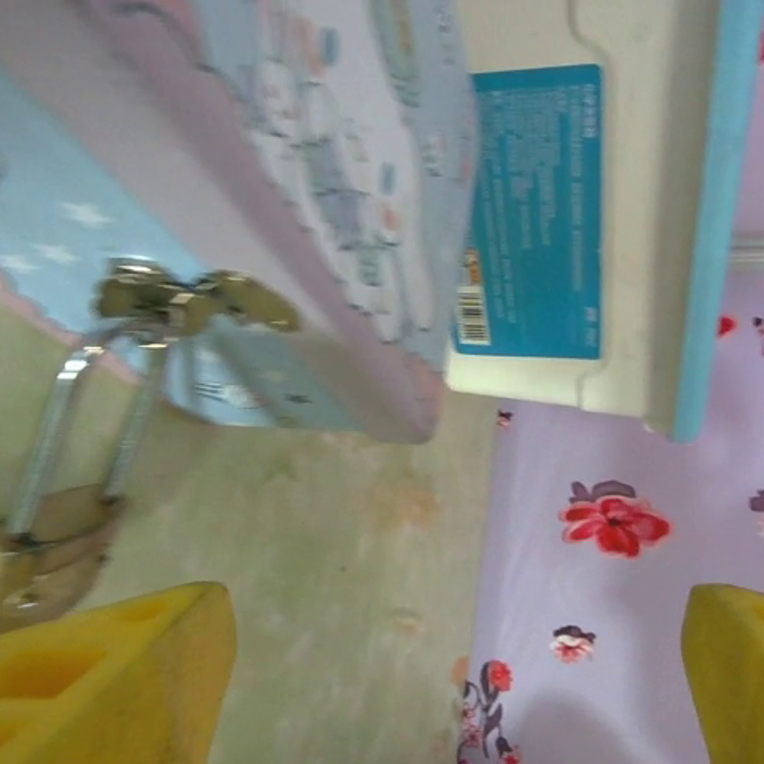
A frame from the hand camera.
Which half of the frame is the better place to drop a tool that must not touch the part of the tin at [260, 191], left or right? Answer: right
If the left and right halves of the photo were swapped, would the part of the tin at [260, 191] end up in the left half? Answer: no
